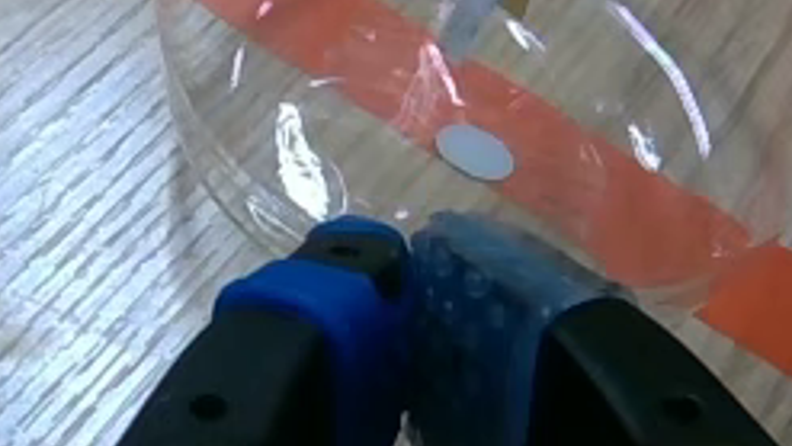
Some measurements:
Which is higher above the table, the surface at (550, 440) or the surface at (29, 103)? The surface at (550, 440)
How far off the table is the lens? ~14.9 centimeters
